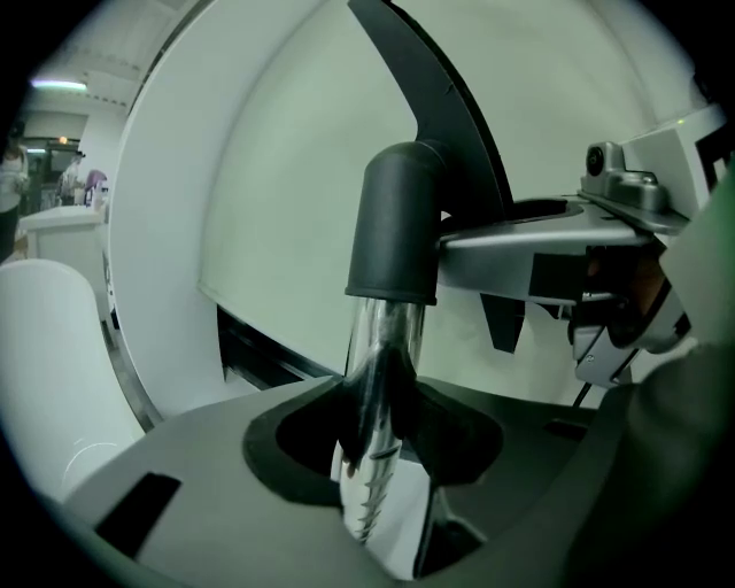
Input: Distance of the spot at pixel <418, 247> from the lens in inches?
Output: Approximately 2.5 inches.
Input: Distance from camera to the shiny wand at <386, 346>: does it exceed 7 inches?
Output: No.
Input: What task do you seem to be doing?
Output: Apparently gripping or handling a shiny metal rod
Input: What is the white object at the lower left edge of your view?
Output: A white chair back, it seems
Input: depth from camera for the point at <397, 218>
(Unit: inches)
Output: Approximately 2.5 inches.
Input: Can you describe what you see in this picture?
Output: A fisheye view shows a shiny metal rod with a dark cylindrical top standing upright among dark gripper parts, with pale panels behind it and a white chair and part of a room on the left.
